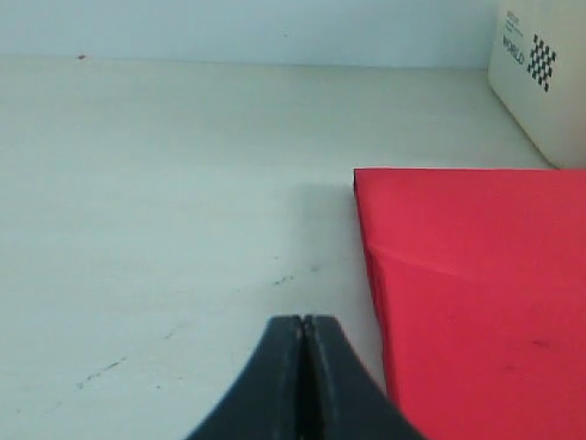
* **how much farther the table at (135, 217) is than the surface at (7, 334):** 8.7 cm
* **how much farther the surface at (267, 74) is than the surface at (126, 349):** 29.8 cm
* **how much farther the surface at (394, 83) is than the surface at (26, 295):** 25.6 cm
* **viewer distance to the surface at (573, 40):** 43.2 cm
